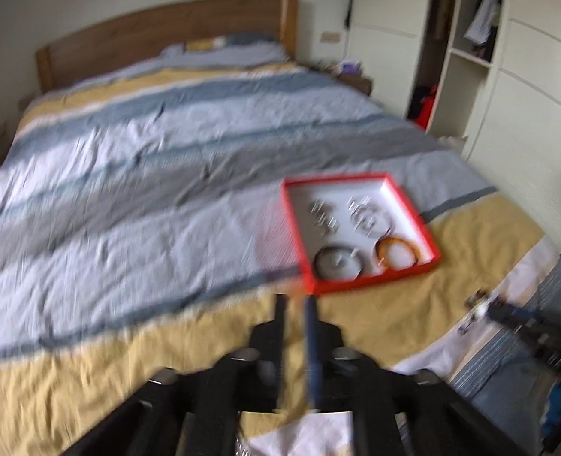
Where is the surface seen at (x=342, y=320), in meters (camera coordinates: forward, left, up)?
(0.311, -0.077, -0.116)

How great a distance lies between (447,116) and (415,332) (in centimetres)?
170.6

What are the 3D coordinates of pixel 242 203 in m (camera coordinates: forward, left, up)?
(0.463, 0.067, 0.043)

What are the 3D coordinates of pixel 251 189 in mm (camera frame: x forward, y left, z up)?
(490, 55, 71)

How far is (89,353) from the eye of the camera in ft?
0.823

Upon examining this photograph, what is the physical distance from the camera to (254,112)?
78.6 centimetres

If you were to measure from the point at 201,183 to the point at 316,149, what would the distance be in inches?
11.04

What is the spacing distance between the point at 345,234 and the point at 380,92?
5.567ft

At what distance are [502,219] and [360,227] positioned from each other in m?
0.368

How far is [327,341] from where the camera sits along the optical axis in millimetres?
84

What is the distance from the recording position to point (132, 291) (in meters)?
0.323

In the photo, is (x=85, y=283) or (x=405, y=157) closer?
(x=85, y=283)

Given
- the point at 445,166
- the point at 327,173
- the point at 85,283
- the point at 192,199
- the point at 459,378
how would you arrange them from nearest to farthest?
the point at 459,378
the point at 85,283
the point at 192,199
the point at 327,173
the point at 445,166

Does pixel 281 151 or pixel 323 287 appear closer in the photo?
pixel 323 287

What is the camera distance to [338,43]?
174.8 cm

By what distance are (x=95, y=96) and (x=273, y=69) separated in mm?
987

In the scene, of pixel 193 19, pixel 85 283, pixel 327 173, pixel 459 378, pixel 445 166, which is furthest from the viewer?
pixel 193 19

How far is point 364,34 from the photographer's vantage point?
1540 millimetres

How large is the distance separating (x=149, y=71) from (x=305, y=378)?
1525mm

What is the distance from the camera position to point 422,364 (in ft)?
0.838

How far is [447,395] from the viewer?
0.051 m

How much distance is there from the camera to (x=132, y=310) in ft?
0.995

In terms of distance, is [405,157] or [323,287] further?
[405,157]
